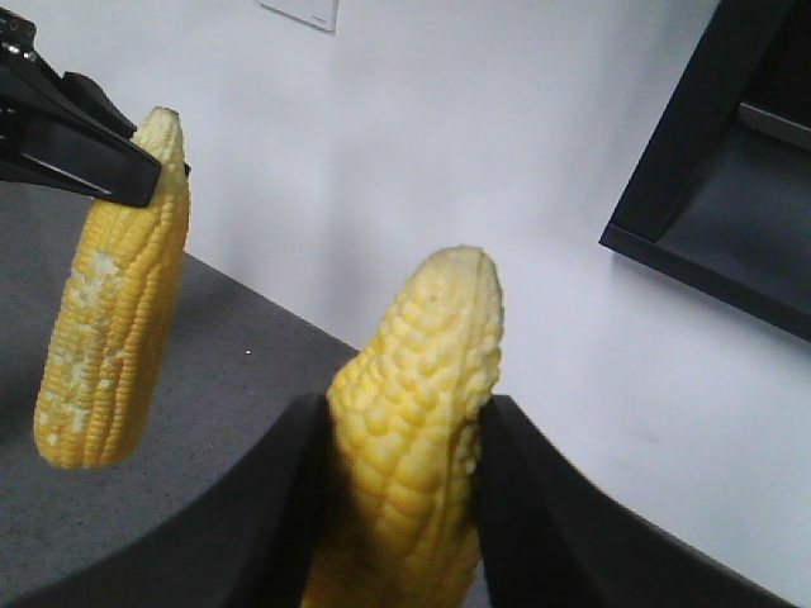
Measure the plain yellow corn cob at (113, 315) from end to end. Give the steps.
Real size ≈ 17.8 cm
Edges: (75, 466), (167, 110)
Size in the image = √((167 − 75)² + (466 − 110)²) = 368 px
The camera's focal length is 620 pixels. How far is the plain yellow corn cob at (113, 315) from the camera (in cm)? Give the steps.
Distance from the camera = focal length × real size ÷ size in the image = 620 × 17.8 ÷ 368 = 30.0 cm
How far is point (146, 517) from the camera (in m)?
0.555
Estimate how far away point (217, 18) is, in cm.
63.2
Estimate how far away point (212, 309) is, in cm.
76.2
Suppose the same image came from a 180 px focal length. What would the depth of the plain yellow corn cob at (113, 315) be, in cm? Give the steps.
Distance from the camera = focal length × real size ÷ size in the image = 180 × 17.8 ÷ 368 = 8.7 cm
